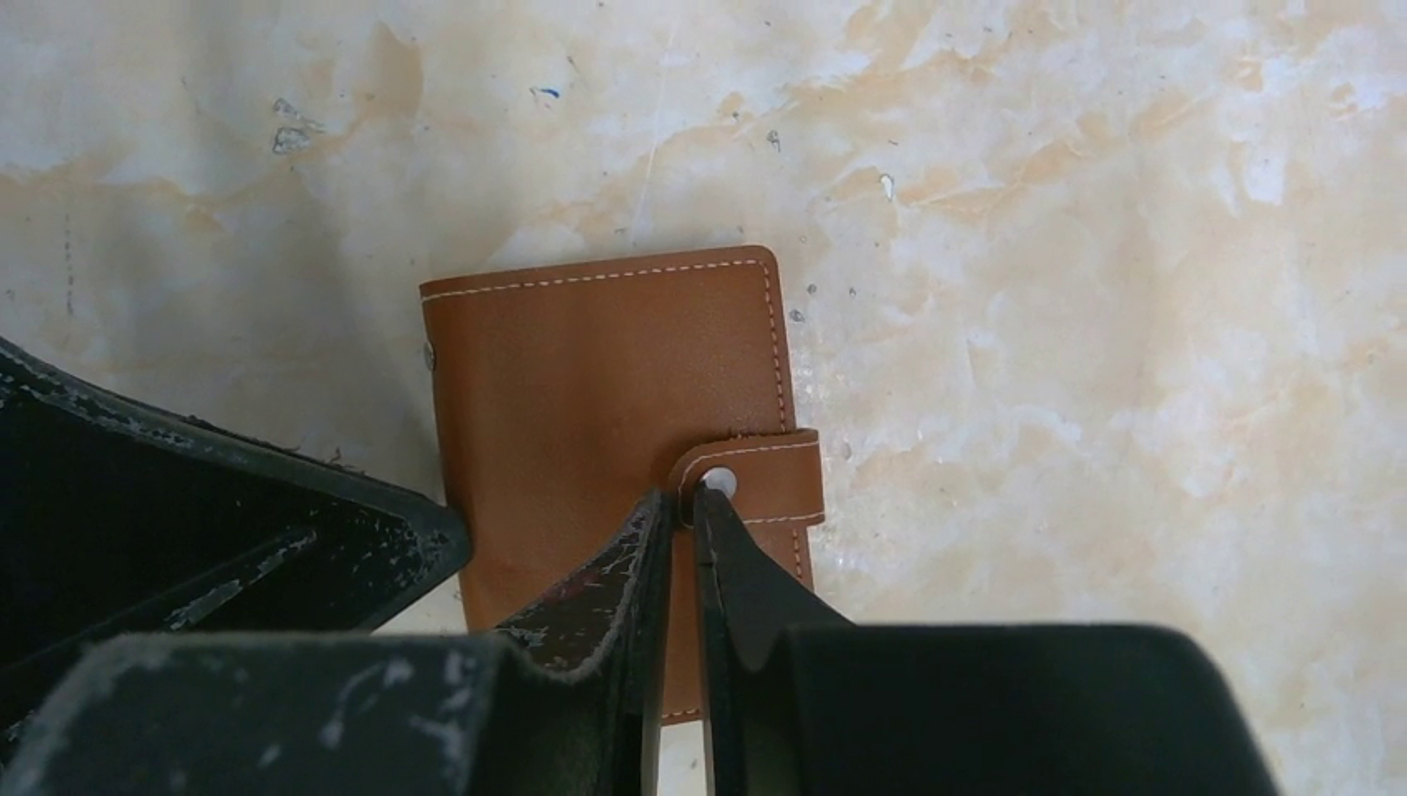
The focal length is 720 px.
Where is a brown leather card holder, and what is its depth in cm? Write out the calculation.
Location: (613, 372)
Endpoints: (442, 456), (791, 411)
Apparent size = √((791 − 442)² + (456 − 411)²) = 352 px
Real size ≈ 7.8 cm
Depth = focal length × real size ÷ apparent size = 720 × 7.8 ÷ 352 = 16.0 cm
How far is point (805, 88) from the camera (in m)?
0.173
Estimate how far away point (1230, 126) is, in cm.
18.8
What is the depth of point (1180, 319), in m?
0.189
